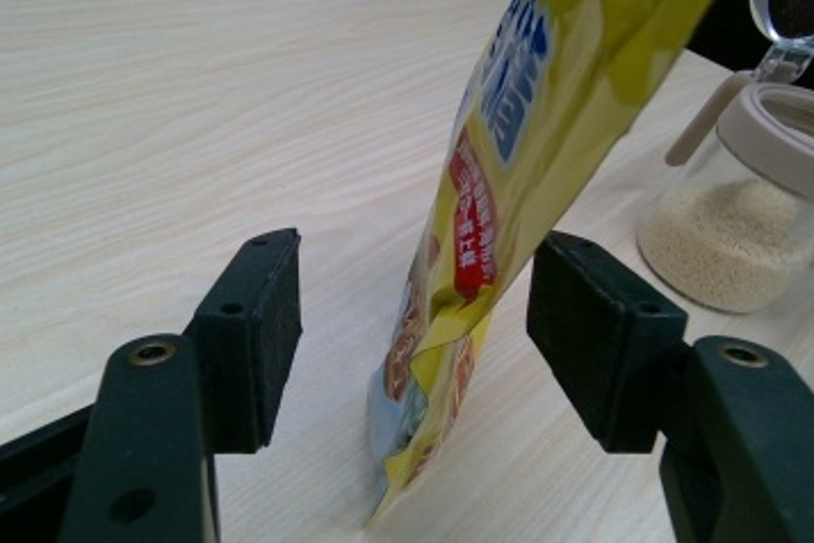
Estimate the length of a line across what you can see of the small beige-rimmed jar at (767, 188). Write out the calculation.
Physical size ≈ 11.6 cm
Endpoints: (716, 307), (810, 92)
Size in the image = sqrt((810 - 716)^2 + (307 - 92)^2) = 235 px
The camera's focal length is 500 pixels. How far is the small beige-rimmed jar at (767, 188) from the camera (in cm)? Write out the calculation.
Depth = focal length * physical size / size in the image = 500 * 11.6 / 235 = 24.7 cm
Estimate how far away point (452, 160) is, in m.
0.111
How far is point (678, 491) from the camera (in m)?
0.067
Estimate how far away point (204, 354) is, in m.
0.078
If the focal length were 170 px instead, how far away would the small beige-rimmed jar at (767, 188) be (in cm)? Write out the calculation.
Depth = focal length * physical size / size in the image = 170 * 11.6 / 235 = 8.4 cm
